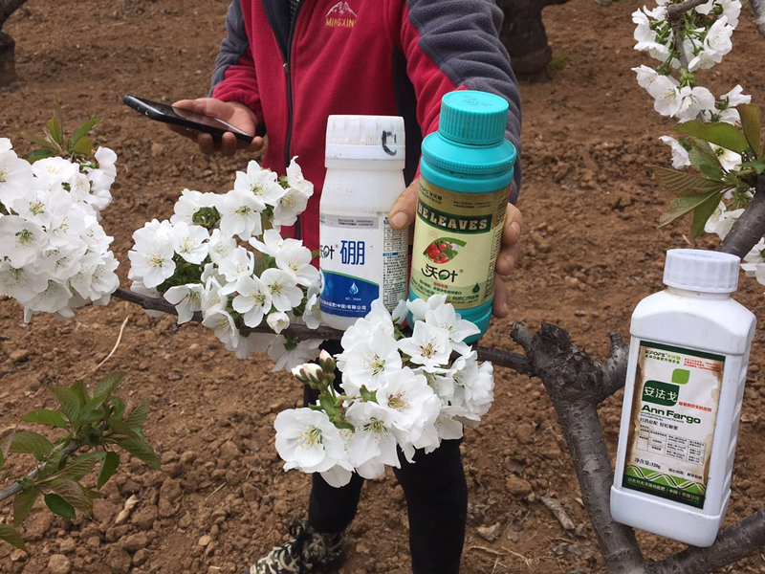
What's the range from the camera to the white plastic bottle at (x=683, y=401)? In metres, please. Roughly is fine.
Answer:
The camera is 0.82 m from the white plastic bottle at (x=683, y=401).
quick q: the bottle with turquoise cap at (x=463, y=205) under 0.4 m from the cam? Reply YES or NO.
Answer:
NO.
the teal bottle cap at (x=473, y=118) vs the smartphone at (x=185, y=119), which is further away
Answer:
Looks like the smartphone.
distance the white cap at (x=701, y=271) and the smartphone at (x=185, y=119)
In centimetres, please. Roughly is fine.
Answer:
61 cm or so.
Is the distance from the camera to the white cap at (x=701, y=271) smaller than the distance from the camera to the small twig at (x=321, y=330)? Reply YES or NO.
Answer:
YES.
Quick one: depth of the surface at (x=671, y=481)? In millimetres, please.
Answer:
The depth is 837 mm.
